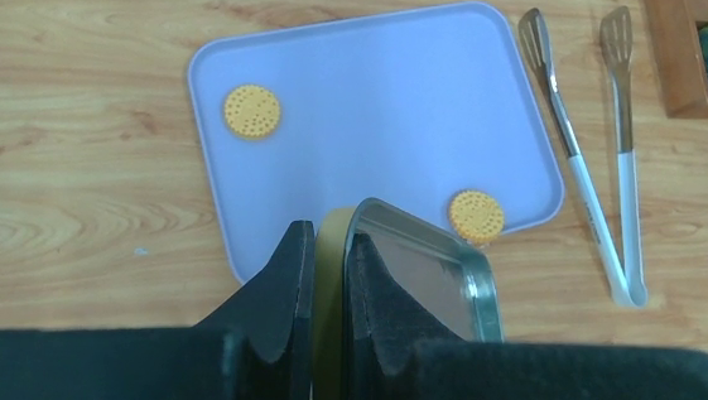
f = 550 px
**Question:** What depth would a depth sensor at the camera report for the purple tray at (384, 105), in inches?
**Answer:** Roughly 19.2 in.

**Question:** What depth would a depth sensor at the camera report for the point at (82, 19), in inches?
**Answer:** Roughly 17.5 in.

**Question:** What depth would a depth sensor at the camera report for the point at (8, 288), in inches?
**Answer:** Roughly 15.6 in.

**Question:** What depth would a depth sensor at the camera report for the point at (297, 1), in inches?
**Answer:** Roughly 19.4 in.

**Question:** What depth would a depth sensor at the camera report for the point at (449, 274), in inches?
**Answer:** Roughly 10.4 in.

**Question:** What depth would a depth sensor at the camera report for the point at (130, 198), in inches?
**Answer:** Roughly 16.9 in.

